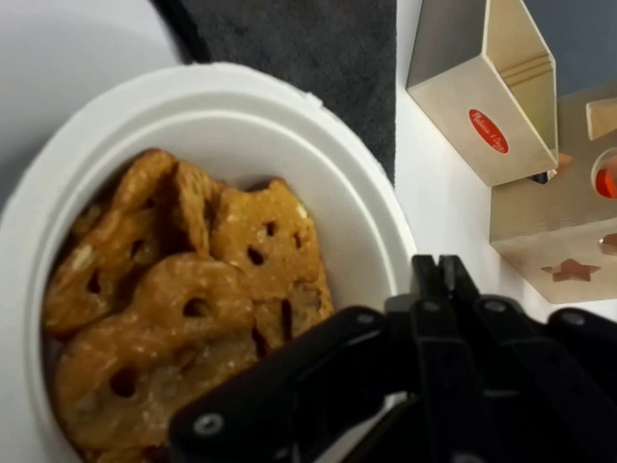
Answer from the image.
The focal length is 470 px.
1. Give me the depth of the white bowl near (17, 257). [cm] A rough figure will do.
10 cm from the camera.
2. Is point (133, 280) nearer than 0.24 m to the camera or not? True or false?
true
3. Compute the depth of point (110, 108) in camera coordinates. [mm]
The camera is 116 mm from point (110, 108).
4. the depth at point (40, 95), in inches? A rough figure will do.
Roughly 7 in.
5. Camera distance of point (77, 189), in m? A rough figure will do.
Approximately 0.12 m.
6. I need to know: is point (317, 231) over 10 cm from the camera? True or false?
true
